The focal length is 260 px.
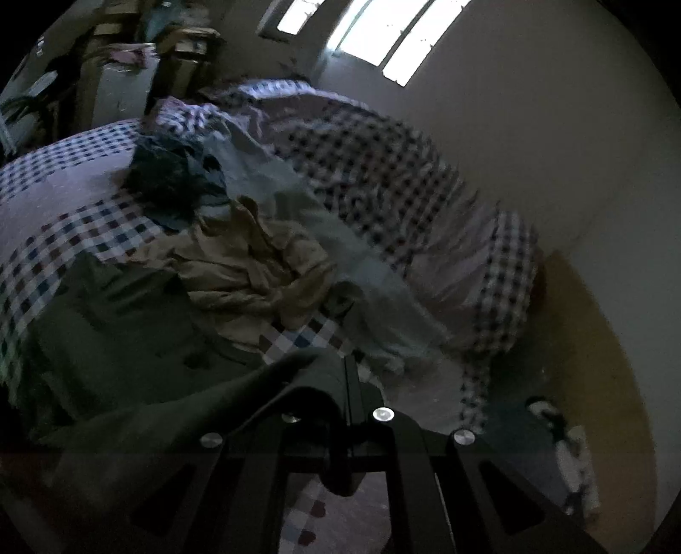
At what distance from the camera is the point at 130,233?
0.386 m

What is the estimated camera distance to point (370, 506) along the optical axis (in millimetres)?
283

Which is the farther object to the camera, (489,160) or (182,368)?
(489,160)

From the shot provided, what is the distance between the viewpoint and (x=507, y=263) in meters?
0.619

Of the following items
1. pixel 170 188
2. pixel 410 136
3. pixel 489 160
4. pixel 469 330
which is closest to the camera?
pixel 170 188

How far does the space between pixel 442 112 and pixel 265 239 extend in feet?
3.455

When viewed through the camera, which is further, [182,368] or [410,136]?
[410,136]

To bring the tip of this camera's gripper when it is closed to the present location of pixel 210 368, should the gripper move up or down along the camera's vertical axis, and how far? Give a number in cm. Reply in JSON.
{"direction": "down", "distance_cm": 6.3}

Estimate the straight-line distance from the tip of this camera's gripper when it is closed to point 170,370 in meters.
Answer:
0.270

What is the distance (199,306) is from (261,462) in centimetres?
34.4

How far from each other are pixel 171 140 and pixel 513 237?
38.45 inches

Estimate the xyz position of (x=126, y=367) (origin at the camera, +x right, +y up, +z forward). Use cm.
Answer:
(-26.3, -8.9, 24.3)

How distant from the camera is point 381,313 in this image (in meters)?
0.521

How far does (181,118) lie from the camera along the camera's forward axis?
0.614 meters

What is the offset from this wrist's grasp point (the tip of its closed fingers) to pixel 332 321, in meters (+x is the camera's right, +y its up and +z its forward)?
(-0.006, -0.013, 0.381)

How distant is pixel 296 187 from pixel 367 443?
62.0 cm

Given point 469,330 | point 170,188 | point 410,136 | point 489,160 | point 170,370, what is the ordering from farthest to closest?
point 489,160 > point 410,136 > point 469,330 > point 170,188 > point 170,370

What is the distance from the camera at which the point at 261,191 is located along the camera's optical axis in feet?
1.878

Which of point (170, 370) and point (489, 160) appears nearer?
point (170, 370)

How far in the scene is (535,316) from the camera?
0.793 metres

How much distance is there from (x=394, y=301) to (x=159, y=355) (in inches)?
17.71

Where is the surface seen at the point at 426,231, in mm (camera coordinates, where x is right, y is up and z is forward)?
(293, 208, 790)

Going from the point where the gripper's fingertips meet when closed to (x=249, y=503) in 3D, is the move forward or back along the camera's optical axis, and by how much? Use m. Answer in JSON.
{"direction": "back", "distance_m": 0.085}

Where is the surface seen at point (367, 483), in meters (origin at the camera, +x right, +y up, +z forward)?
(0.048, -0.273, 0.312)

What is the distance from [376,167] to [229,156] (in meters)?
0.463

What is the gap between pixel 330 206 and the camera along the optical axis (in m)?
0.711

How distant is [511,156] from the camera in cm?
87.9
